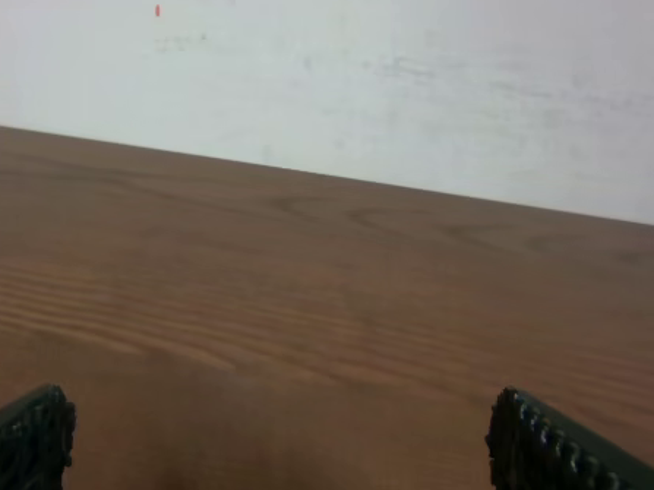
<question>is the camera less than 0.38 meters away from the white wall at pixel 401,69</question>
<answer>no</answer>
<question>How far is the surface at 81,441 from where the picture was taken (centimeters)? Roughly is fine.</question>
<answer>25 centimeters</answer>
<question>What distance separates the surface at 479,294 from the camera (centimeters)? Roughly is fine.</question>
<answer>45 centimeters</answer>
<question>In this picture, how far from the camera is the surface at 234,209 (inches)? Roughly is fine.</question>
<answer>20 inches</answer>
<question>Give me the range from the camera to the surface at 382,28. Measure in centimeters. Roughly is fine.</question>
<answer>53 centimeters</answer>
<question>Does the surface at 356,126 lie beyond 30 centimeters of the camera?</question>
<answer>yes</answer>
